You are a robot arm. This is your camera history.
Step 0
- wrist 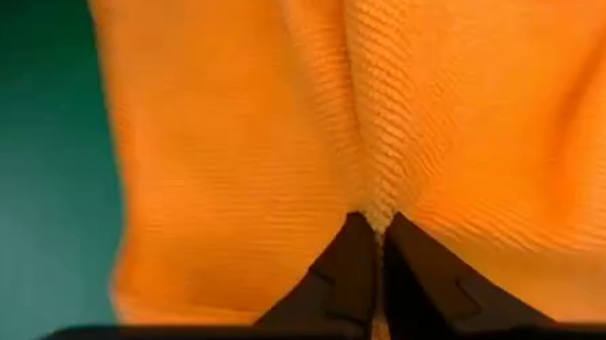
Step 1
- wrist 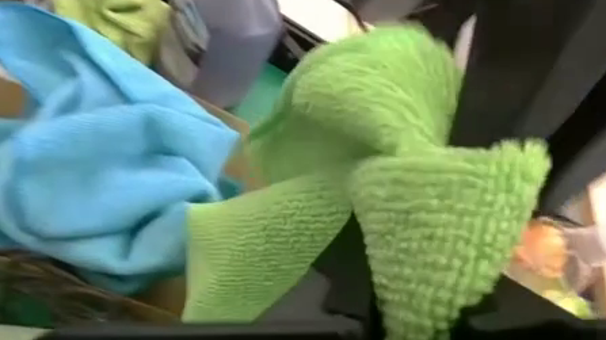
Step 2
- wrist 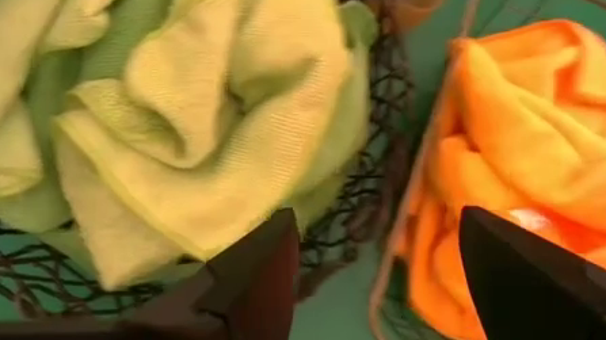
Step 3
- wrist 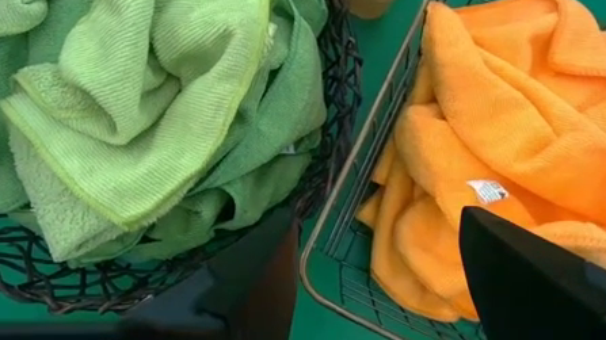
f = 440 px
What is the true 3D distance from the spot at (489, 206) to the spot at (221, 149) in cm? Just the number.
17.8
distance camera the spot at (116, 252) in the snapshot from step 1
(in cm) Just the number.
29.9
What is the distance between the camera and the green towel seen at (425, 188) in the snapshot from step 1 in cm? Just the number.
7.2
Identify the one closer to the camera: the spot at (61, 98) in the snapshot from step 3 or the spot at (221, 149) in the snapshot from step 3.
spot at (61, 98) in the snapshot from step 3
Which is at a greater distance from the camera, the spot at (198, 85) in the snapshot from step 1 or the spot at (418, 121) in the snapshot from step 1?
spot at (198, 85) in the snapshot from step 1
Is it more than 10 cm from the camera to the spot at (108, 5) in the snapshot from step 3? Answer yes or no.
Yes.
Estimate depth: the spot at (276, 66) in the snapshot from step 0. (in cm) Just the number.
12.0
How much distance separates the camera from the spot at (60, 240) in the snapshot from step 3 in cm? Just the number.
25.6
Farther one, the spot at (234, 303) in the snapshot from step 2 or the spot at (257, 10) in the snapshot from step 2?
spot at (257, 10) in the snapshot from step 2
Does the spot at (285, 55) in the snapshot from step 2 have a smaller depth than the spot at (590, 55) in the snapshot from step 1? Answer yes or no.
No.
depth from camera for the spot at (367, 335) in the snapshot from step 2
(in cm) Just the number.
36.8
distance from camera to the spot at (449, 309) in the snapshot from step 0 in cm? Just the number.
6.0
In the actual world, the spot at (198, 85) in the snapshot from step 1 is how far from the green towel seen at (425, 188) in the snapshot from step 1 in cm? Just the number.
39.0
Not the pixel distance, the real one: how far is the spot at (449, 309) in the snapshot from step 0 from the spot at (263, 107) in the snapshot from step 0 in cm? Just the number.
7.8
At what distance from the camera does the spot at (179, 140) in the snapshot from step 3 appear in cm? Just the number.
24.0
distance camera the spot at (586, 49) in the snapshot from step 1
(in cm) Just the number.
7.0
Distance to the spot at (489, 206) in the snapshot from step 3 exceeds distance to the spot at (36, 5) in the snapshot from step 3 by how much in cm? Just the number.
4.3
